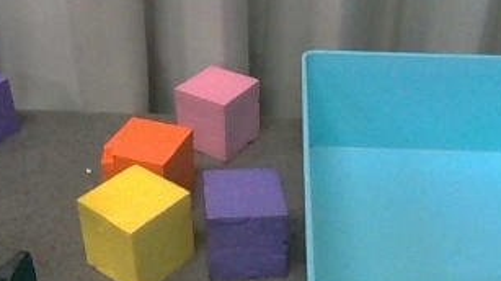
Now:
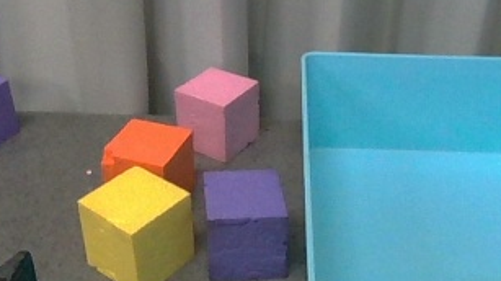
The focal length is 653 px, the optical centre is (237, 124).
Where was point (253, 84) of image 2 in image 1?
[254, 82]
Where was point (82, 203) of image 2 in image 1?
[81, 202]
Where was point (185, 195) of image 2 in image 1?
[184, 194]
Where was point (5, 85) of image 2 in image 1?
[5, 84]
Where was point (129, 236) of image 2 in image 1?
[129, 234]
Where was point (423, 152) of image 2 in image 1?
[424, 151]
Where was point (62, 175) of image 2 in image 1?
[62, 174]
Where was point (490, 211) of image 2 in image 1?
[491, 210]
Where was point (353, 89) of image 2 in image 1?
[353, 87]
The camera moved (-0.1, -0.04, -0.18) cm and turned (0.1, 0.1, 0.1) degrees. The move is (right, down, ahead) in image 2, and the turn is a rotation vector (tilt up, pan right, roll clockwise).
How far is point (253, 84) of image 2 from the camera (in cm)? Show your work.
Same point in image 1: (254, 82)
Lens distortion: small
Corrected for the turn = (254, 82) rotated by (-0.1, -0.1, -0.1) degrees = (253, 83)
Parallax in y = 83 − 84 = -1 px, too small to triangulate
Depth ≈ 63.9 cm
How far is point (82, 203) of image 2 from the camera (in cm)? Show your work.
Same point in image 1: (81, 202)
Lens distortion: small
Corrected for the turn = (81, 202) rotated by (-0.1, -0.1, -0.1) degrees = (80, 203)
Parallax in x = 80 − 82 = -2 px, too small to triangulate
Depth ≈ 46.4 cm
